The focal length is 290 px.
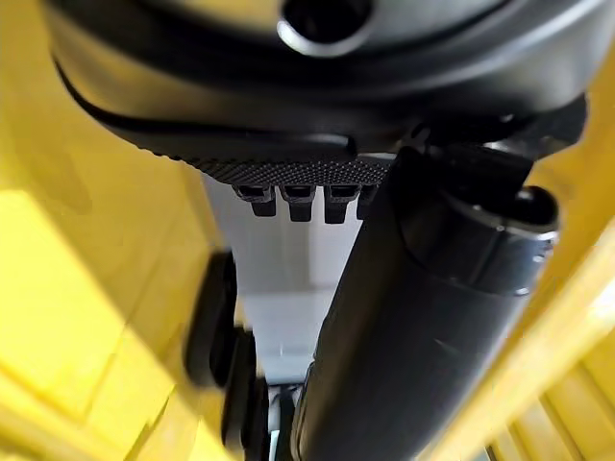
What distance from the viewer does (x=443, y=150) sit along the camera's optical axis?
6.0 cm

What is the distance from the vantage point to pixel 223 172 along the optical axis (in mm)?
92

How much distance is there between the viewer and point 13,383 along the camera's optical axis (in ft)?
0.378

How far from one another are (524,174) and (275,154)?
0.058 metres

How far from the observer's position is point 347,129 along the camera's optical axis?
6.2 cm

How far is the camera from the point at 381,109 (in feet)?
0.190

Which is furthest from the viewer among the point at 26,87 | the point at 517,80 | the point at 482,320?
the point at 26,87

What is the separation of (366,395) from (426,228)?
0.252 ft

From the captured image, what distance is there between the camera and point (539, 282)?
168mm

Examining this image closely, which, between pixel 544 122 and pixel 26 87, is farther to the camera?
pixel 26 87

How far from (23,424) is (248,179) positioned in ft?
0.468

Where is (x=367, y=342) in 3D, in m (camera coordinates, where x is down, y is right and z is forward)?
(0.034, 0.016, 0.100)

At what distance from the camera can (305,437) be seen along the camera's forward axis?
12.4 cm

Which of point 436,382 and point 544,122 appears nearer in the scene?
point 544,122

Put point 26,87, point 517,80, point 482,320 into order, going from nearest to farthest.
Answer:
1. point 517,80
2. point 482,320
3. point 26,87

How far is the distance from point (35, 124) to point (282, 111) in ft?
0.418

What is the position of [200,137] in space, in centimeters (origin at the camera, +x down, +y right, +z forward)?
(-2.6, -3.0, 7.1)

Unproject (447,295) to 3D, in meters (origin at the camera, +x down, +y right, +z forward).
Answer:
(0.013, 0.033, 0.076)

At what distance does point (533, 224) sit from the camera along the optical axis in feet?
0.200

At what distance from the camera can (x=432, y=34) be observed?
0.159ft

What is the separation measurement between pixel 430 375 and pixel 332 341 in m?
0.037
